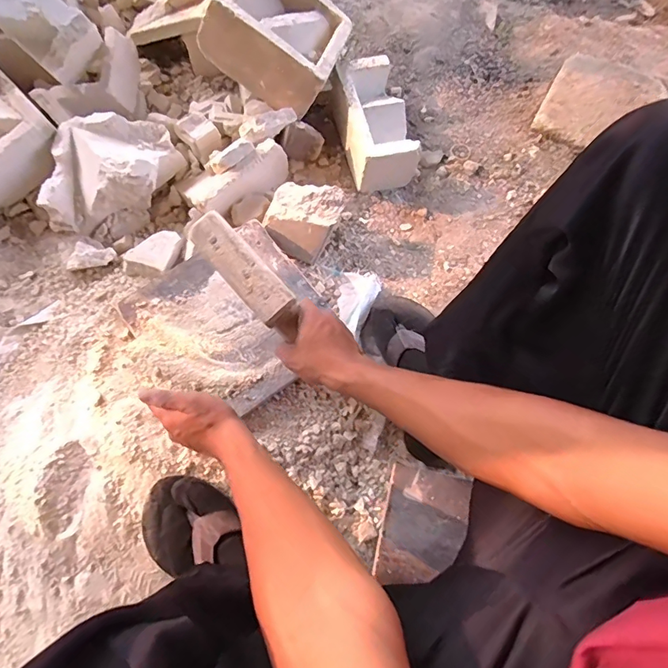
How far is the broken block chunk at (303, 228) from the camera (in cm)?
74.5
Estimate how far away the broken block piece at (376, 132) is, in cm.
80.1
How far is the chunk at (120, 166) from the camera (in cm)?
74.7
